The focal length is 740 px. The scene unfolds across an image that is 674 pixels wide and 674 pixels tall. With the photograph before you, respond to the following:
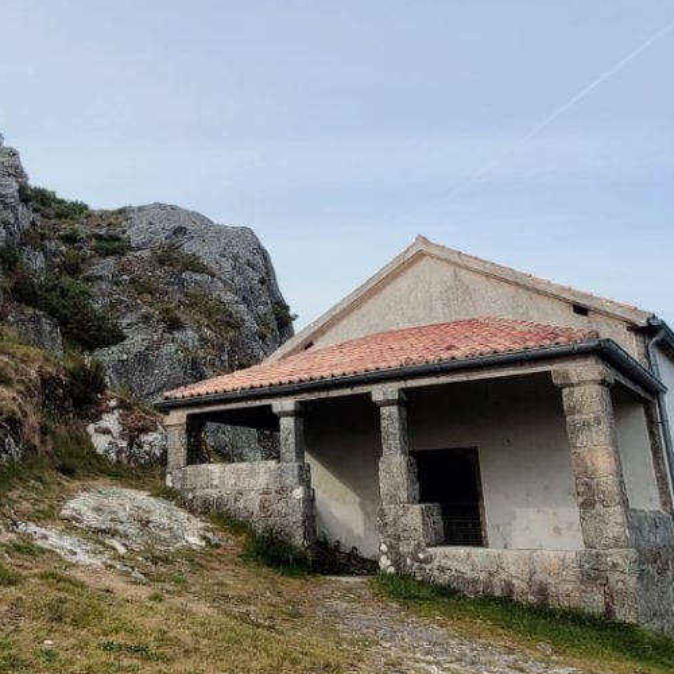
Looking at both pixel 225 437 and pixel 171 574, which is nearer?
pixel 171 574

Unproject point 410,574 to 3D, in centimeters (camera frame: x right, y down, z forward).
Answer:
(119, 414, 1368)

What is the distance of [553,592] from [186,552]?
19.9ft

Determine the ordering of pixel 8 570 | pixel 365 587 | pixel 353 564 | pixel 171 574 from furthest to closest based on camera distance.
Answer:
pixel 353 564 → pixel 365 587 → pixel 171 574 → pixel 8 570

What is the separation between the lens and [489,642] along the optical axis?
419 inches

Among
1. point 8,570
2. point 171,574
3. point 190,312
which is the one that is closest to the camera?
point 8,570

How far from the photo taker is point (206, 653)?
25.3 feet

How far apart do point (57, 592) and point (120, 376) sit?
883 inches

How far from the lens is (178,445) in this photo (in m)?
17.0

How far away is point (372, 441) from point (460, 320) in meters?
3.54

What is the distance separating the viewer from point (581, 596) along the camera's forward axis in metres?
12.2

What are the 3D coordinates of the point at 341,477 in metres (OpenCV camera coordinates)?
(0.01, 3.37, 18.43)

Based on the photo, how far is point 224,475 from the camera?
16.0 metres

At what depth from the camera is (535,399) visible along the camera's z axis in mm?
16184

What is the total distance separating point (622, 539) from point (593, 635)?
4.99 feet

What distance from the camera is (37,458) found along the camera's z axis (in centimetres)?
1475

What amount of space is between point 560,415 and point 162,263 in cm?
2690

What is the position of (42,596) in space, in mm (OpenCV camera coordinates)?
(-3327, 2904, 8142)

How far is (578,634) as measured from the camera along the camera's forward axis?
1146cm

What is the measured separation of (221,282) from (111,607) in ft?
101

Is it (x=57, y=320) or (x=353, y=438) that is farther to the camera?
(x=57, y=320)

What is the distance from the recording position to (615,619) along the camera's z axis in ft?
39.0
